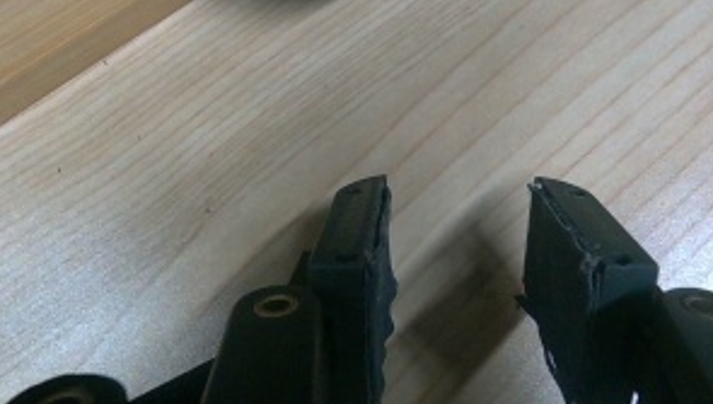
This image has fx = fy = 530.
Operator: Estimate depth: point (223, 73).
Robot: 13.0cm.
Operator: distance camera point (378, 83)
Robot: 12.6cm.
Operator: is point (245, 351) behind point (83, 279) depth-wise
Robot: No.
Operator: What's the camera's distance to point (513, 371)?
Robot: 10.6cm.
Operator: Give the depth of point (385, 366) relative to the camera.
Robot: 10.9cm.
Operator: Depth reading at point (632, 354)?
Robot: 7.0cm.
